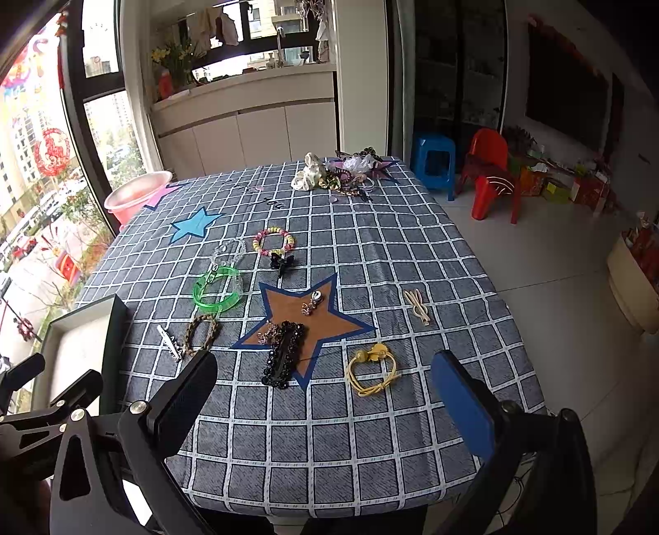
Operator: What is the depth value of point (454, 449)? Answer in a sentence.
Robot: Point (454, 449) sits 17.8 centimeters from the camera.
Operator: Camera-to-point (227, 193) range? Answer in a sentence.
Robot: From the look of it, point (227, 193) is 55.8 centimeters from the camera.
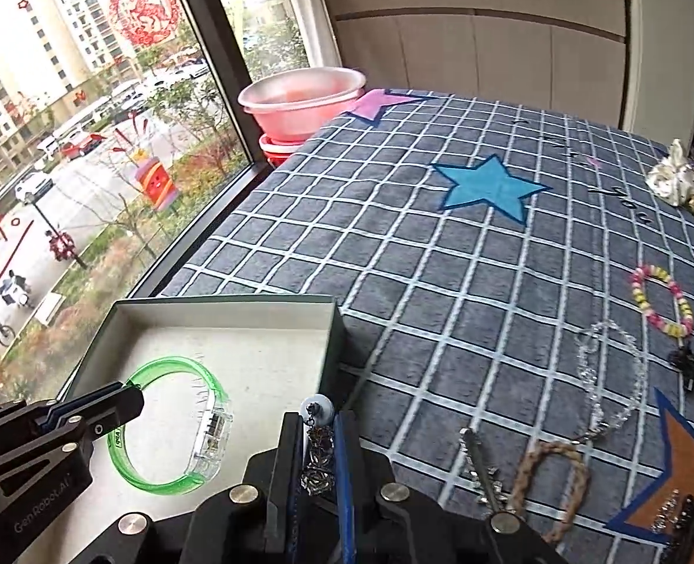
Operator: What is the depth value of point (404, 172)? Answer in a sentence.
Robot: Point (404, 172) sits 38.8 centimeters from the camera.
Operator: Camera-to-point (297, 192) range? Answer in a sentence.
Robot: From the look of it, point (297, 192) is 39.9 centimeters from the camera.
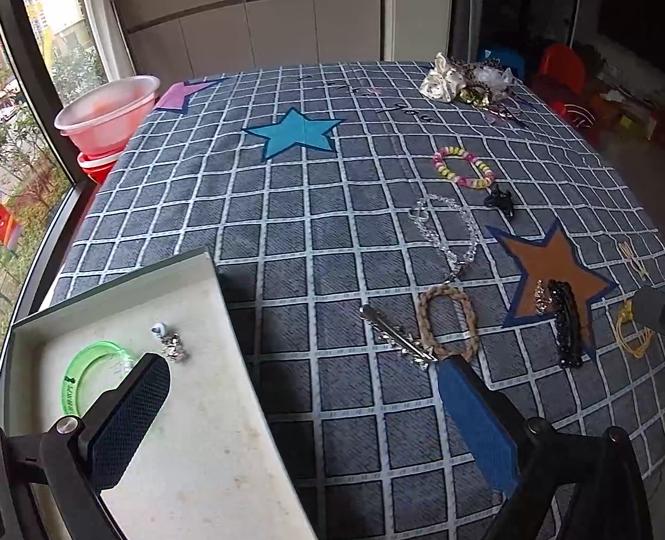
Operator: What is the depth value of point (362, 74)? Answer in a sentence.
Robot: Point (362, 74) sits 50.6 centimeters from the camera.
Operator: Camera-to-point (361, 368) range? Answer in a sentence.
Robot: From the look of it, point (361, 368) is 20.8 centimeters from the camera.
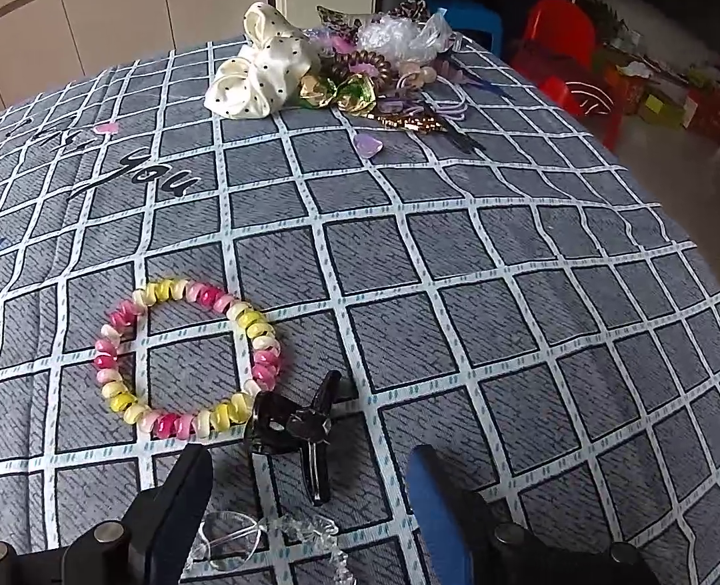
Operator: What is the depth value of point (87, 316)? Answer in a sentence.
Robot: Point (87, 316) sits 14.7 centimeters from the camera.
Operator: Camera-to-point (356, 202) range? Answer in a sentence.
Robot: From the look of it, point (356, 202) is 19.9 centimeters from the camera.
